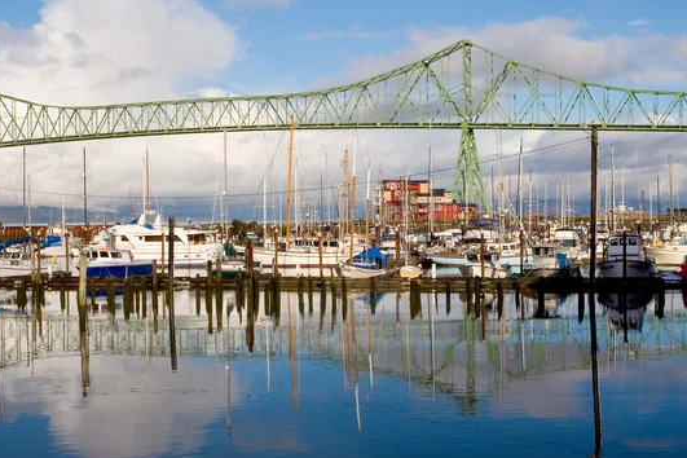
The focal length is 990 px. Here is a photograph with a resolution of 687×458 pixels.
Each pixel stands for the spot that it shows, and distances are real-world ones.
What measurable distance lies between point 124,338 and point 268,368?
848 centimetres

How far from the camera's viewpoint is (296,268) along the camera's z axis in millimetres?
61920

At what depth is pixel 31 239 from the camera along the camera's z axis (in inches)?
2344

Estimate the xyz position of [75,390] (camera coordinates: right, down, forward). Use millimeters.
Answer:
(-6045, 3636, 22392)

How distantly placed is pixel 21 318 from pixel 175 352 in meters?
13.7

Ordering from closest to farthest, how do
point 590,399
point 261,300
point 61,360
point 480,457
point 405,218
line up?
1. point 480,457
2. point 590,399
3. point 61,360
4. point 261,300
5. point 405,218

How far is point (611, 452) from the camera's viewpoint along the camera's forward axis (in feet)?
52.6

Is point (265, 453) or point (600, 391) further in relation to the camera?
point (600, 391)

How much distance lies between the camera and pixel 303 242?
248 ft

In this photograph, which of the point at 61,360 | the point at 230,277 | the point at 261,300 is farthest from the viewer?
the point at 230,277

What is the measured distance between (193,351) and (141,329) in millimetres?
6666

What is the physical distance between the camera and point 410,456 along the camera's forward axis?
15876 millimetres

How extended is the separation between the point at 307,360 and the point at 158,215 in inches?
1758

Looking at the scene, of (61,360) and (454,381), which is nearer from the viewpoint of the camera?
(454,381)

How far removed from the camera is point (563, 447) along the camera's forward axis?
16.4 meters

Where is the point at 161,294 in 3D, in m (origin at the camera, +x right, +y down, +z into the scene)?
(-9.80, 3.51, 53.29)

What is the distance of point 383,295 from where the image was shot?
5480cm

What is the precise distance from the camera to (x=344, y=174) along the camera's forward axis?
64.9 m

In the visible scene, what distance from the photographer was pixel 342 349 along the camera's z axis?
28819 millimetres

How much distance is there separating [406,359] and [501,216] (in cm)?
4446

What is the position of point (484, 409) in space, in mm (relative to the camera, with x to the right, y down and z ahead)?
(2780, 3559, 19478)

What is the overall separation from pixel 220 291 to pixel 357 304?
8062mm

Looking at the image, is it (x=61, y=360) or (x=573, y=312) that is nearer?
(x=61, y=360)
